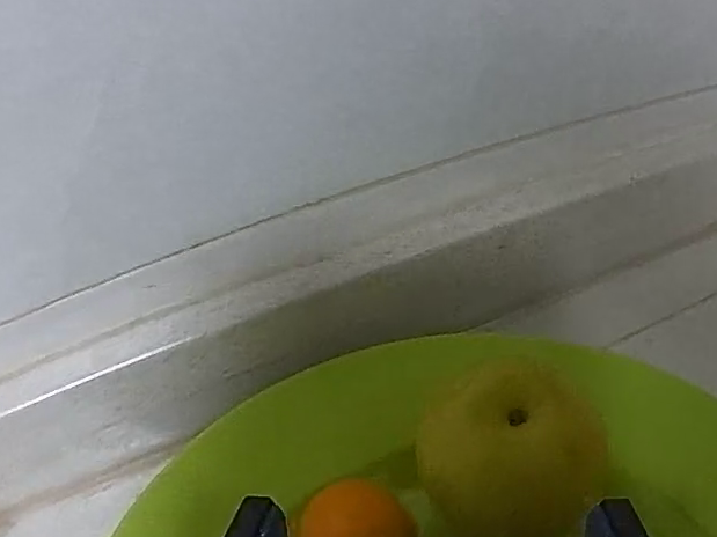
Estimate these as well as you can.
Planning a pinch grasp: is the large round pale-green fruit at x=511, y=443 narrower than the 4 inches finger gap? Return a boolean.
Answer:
True
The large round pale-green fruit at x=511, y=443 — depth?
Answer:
6.4 inches.
